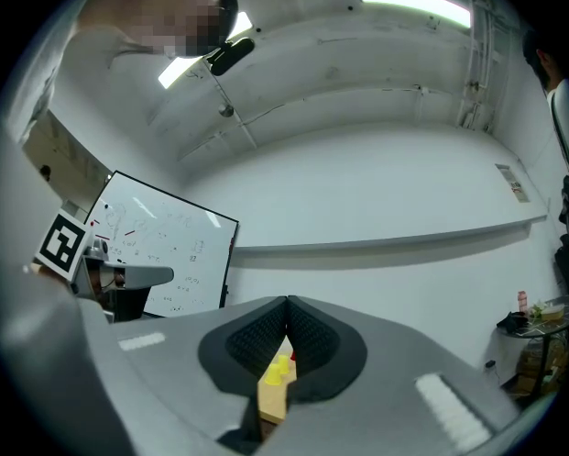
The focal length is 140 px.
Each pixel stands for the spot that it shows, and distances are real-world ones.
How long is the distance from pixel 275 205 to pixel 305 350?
1172mm

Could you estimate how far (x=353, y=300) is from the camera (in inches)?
31.36

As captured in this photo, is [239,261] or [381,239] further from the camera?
[239,261]

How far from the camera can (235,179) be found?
169.4 cm

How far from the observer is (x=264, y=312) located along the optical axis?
0.081 metres

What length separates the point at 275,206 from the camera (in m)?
1.199

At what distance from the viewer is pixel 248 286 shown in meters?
1.125

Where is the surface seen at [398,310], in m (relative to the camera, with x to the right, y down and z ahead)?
(0.721, 0.529, 0.648)

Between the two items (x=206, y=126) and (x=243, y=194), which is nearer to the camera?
(x=243, y=194)

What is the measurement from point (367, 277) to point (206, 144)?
109.75 inches

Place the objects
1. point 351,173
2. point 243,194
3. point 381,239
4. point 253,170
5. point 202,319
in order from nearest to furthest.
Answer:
point 202,319 → point 381,239 → point 351,173 → point 243,194 → point 253,170

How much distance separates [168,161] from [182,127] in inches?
28.22

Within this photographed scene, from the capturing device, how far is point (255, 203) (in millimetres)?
1323

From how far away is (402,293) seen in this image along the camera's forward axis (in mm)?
683

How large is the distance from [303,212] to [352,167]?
2.012ft

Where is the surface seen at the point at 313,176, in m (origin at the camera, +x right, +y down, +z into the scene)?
(0.266, -0.469, 1.201)

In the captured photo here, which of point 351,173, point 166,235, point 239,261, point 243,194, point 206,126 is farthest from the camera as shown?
point 206,126

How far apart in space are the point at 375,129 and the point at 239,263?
2.096 m

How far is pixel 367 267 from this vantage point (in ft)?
2.798

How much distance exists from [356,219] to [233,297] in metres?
1.198

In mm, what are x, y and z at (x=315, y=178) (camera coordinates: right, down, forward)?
(278, -444, 1181)

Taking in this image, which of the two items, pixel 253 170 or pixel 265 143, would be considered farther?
pixel 265 143

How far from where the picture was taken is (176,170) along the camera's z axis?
88.57 inches
